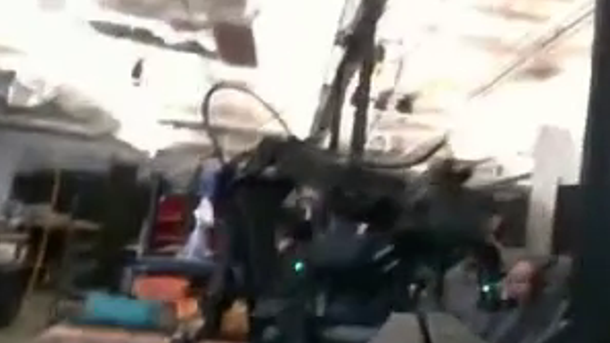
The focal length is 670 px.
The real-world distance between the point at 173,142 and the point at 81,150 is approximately 0.66 m.
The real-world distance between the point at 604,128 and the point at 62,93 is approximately 4.85 m.
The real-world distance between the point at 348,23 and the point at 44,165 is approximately 2.53 m.
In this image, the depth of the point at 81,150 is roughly 5.06 m.
